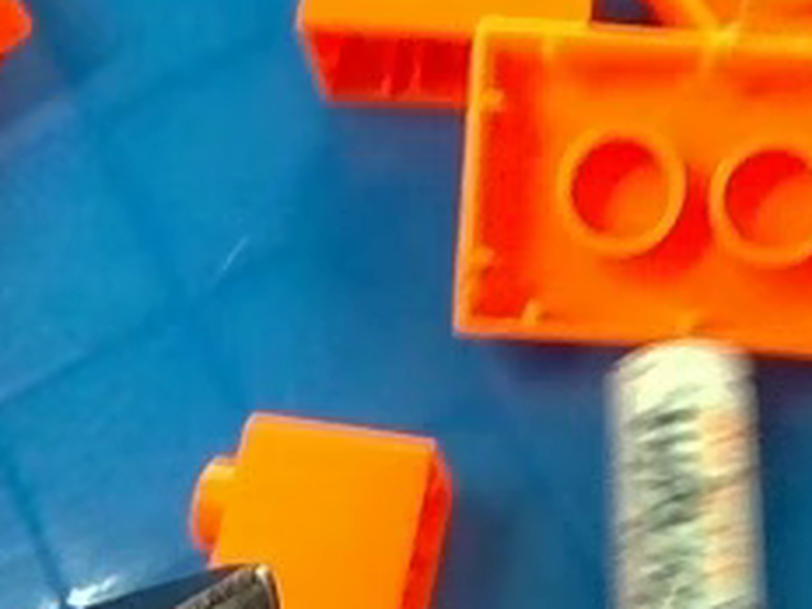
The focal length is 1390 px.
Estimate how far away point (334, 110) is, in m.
0.154
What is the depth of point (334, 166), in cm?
15.2
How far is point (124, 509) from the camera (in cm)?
14.1
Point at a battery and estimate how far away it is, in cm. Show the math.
Pixel: (684, 407)
Edges: (615, 592), (762, 590)
Size in pixels = √((762 - 615)² + (592 - 590)²) = 147 px
Real size ≈ 1.3 cm
Distance = focal length × real size / size in pixels = 1390 × 1.3 / 147 = 12.3 cm
